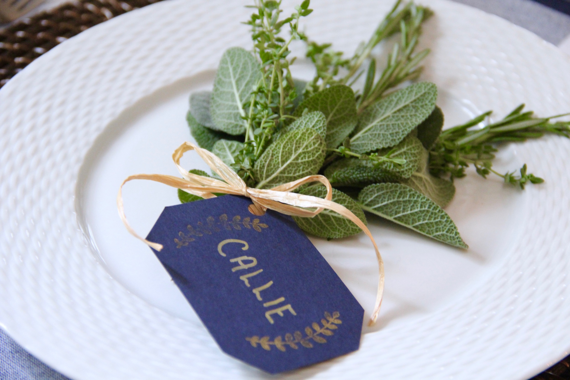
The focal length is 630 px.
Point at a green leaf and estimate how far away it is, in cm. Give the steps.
Pixel: (411, 210)
Edge pixels: (363, 189), (467, 246)
Size in pixels = sqrt((467 - 363)**2 + (246 - 189)**2) = 119 px
Real size ~ 5.0 cm
Distance from the camera = focal length * real size / size in pixels = 630 * 5.0 / 119 = 26.5 cm
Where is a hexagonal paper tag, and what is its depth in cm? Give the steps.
Pixel: (258, 284)
Edge pixels: (162, 212), (347, 352)
Size in pixels = sqrt((347 - 162)**2 + (352 - 212)**2) = 232 px
Real size ~ 8.8 cm
Distance from the camera = focal length * real size / size in pixels = 630 * 8.8 / 232 = 23.9 cm
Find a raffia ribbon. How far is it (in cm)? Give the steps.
Pixel: (258, 199)
Edge pixels: (130, 176), (372, 237)
Size in pixels = sqrt((372 - 130)**2 + (237 - 176)**2) = 250 px
Real size ~ 10.3 cm
Distance from the camera = focal length * real size / size in pixels = 630 * 10.3 / 250 = 26.0 cm
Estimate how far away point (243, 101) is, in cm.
29.5
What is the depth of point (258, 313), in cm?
23.1
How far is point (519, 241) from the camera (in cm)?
27.5
